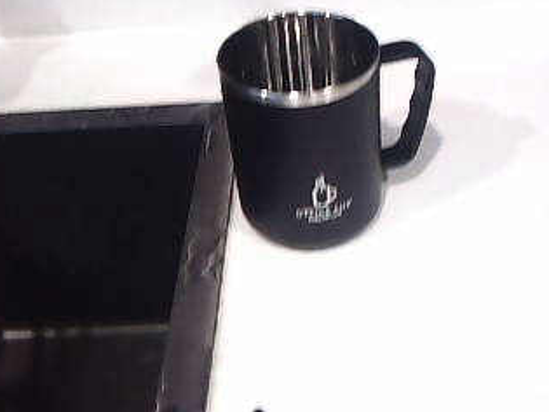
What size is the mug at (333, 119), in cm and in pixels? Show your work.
Physical size ~ 12.6 cm
Opposite edges: (316, 12), (353, 237)
Size in the image = sqrt((353 - 316)**2 + (237 - 12)**2) = 228 px
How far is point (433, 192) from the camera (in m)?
0.474
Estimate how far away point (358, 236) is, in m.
0.452
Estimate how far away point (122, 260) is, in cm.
62.1
